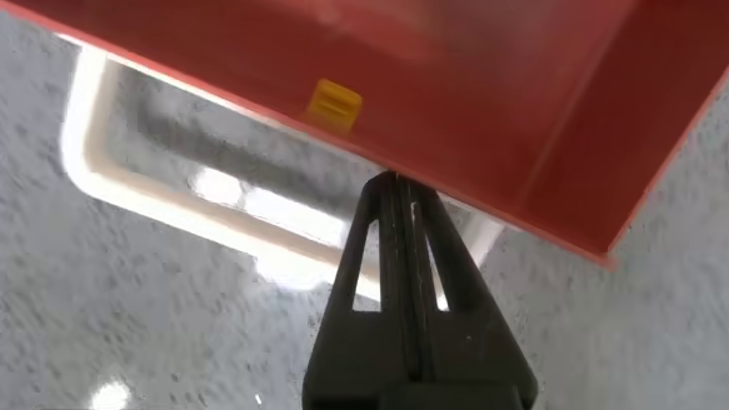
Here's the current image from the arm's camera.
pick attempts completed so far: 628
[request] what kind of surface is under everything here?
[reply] a shiny grey speckled surface
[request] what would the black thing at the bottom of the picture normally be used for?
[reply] gripping and picking things up
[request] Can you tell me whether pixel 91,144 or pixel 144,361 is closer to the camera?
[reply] Pretty sure it's pixel 91,144.
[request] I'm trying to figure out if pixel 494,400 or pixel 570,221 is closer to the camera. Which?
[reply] Pixel 494,400, I think.
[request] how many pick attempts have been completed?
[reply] 628 pick attempts
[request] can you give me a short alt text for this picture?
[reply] a black gripper reaches toward the edge of a red container with a white handle.
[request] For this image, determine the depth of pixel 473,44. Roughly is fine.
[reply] Roughly 0.16 meters.
